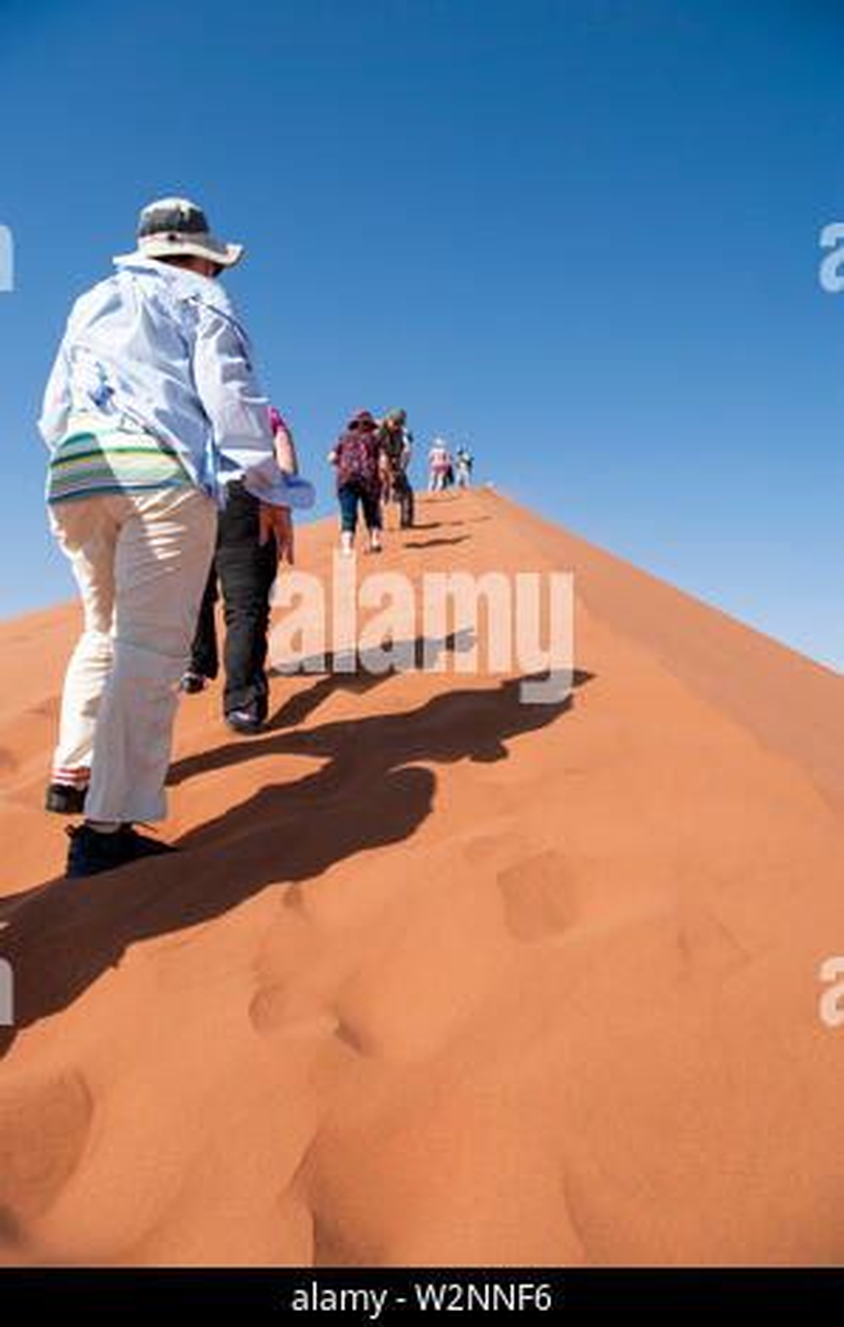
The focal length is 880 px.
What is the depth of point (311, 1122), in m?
1.43
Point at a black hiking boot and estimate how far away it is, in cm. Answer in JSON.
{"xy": [108, 851], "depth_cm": 217.5}
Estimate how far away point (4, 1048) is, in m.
1.66
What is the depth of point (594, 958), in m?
1.69
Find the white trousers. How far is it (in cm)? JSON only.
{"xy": [131, 639], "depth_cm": 213.0}
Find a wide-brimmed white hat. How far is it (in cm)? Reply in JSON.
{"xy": [182, 232], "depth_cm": 235.6}
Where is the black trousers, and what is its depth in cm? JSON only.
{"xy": [238, 605], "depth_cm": 329.4}
